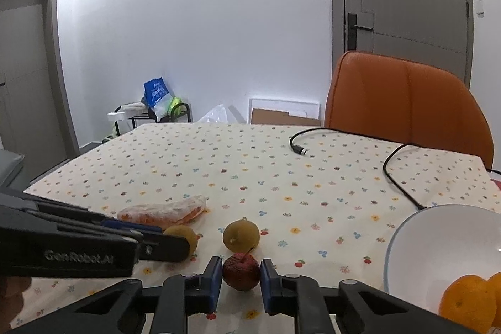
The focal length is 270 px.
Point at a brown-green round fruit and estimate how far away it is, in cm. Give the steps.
Pixel: (240, 237)
Edges: (222, 236), (259, 236)
Size in the image = 259 - 222 = 37 px
Real size ≈ 2.8 cm
Distance = focal length * real size / size in the image = 270 * 2.8 / 37 = 20.4 cm
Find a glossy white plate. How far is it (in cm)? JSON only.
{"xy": [440, 245], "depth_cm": 16.6}
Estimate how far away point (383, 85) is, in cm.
48.5
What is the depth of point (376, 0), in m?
1.038
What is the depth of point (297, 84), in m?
1.521
